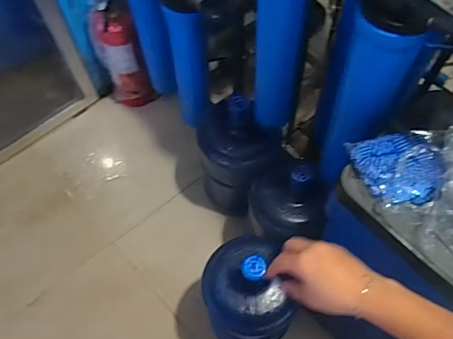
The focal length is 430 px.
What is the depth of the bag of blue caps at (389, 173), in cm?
69.5
